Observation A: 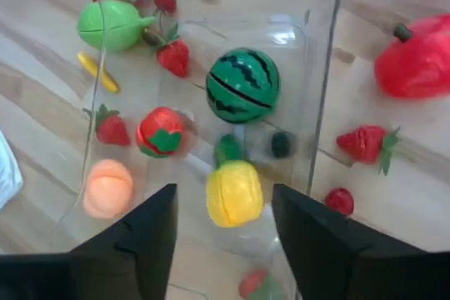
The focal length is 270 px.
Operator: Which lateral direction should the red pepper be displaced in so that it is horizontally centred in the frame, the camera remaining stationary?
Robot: left
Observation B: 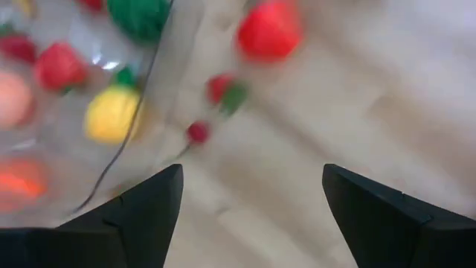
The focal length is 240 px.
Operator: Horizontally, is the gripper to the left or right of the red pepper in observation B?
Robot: right
